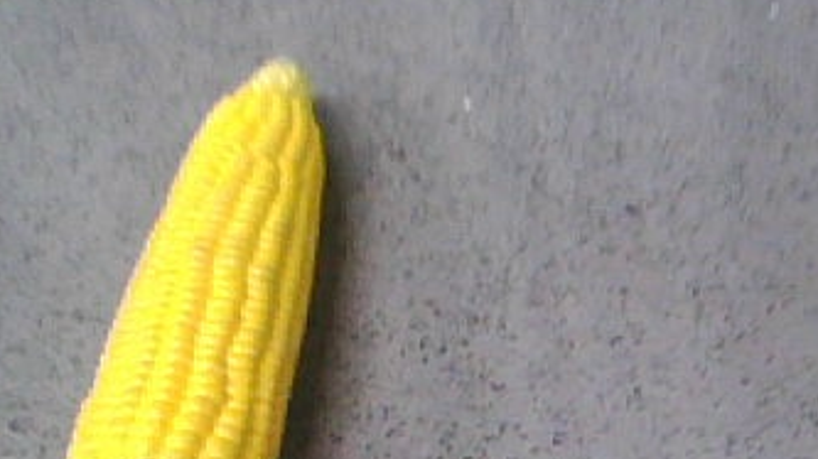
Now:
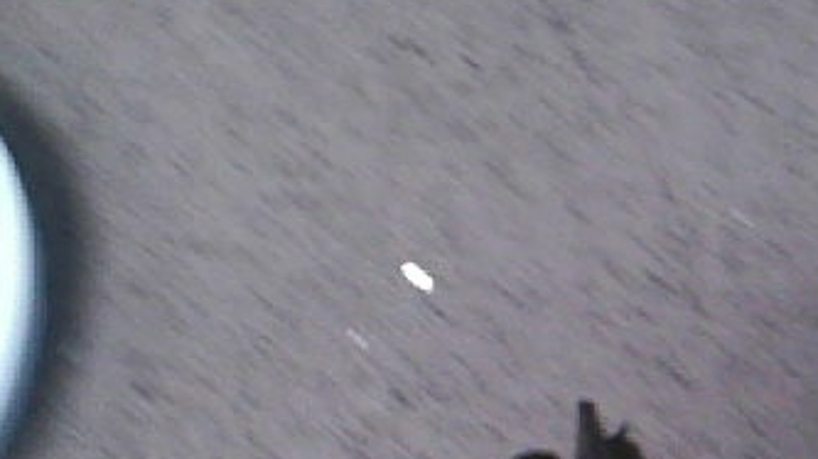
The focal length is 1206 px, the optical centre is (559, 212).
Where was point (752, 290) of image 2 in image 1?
[549, 316]
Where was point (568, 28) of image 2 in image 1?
[407, 154]
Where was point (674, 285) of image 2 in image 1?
[486, 316]
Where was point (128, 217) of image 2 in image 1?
[21, 297]
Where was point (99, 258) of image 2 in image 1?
out of view
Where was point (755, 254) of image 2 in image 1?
[551, 291]
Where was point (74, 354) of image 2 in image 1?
out of view
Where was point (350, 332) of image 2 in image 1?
hidden
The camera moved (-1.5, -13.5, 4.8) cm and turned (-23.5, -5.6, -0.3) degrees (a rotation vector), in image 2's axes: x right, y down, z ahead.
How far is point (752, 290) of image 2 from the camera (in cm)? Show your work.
Same point in image 1: (549, 316)
Lens distortion: small
Corrected for the turn = (549, 316) rotated by (23.5, 5.6, 0.3) degrees = (672, -194)
Shift in y = -194 - 290 = -484 px
Pixels from centre = -194 - 212 = -406 px
Depth = (focal length * move down - pixels from centre * move ahead) / shift = (1206 * (-13.5) - (-406) * 4.8) / (-484) = (-16281 - (-1948.8)) / (-484) = -14332.2 / (-484) = 29.6 cm
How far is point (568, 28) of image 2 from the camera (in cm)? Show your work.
Same point in image 1: (407, 154)
Lens distortion: small
Corrected for the turn = (407, 154) rotated by (23.5, 5.6, 0.3) degrees = (519, -381)
Shift in y = -381 - 28 = -409 px
Pixels from centre = -381 - 212 = -593 px
Depth = (focal length * move down - pixels from centre * move ahead) / shift = (1206 * (-13.5) - (-593) * 4.8) / (-409) = (-16281 - (-2846.4)) / (-409) = -13434.6 / (-409) = 32.8 cm
